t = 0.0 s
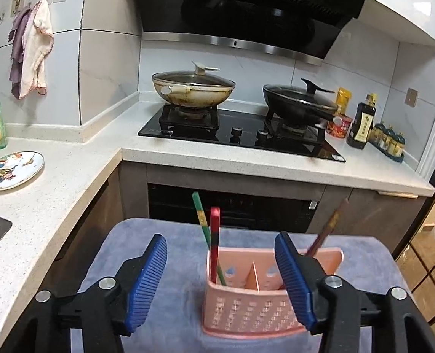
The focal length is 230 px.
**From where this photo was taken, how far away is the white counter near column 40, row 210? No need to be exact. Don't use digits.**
thirty-seven centimetres

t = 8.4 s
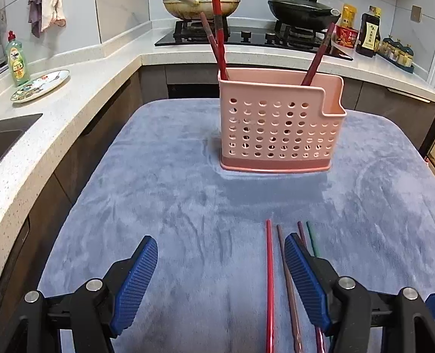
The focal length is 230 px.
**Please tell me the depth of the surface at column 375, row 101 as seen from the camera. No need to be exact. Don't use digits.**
seventy-four centimetres

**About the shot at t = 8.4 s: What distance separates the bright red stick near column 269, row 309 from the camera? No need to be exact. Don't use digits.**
twenty-one centimetres

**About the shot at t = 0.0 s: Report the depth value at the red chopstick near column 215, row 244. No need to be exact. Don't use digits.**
twenty centimetres

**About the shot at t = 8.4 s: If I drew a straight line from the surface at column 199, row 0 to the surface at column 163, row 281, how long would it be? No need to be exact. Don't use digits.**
eighty-six centimetres

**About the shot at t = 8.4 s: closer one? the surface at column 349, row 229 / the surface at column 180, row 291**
the surface at column 180, row 291

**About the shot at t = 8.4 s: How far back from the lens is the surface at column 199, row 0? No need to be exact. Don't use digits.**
sixty-six centimetres

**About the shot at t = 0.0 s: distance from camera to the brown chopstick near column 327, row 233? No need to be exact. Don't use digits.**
twenty-seven centimetres

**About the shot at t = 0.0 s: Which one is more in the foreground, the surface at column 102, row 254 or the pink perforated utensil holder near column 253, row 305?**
the pink perforated utensil holder near column 253, row 305

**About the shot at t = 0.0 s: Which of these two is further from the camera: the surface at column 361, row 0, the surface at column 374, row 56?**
the surface at column 374, row 56

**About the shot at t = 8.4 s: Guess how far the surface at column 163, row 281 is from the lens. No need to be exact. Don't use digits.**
twenty-four centimetres

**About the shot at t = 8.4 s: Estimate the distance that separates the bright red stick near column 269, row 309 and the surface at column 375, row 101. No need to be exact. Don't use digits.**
eighty-nine centimetres

